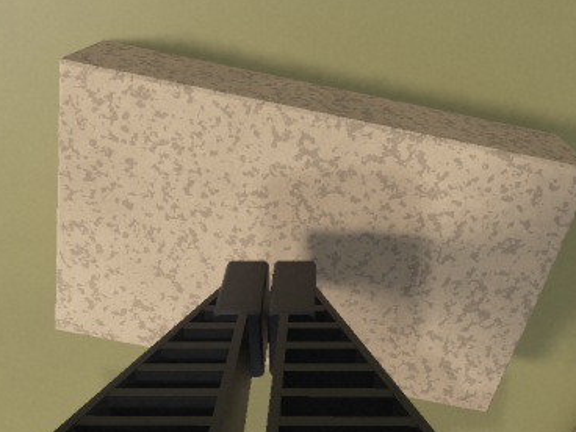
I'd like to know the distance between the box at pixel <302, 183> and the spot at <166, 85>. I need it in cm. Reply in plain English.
The distance from the box at pixel <302, 183> to the spot at <166, 85> is 3.7 centimetres.
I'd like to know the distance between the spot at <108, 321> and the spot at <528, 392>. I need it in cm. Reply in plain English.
The distance from the spot at <108, 321> to the spot at <528, 392> is 13.2 centimetres.
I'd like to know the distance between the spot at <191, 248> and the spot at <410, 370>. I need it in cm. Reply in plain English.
The distance from the spot at <191, 248> to the spot at <410, 370> is 6.5 centimetres.
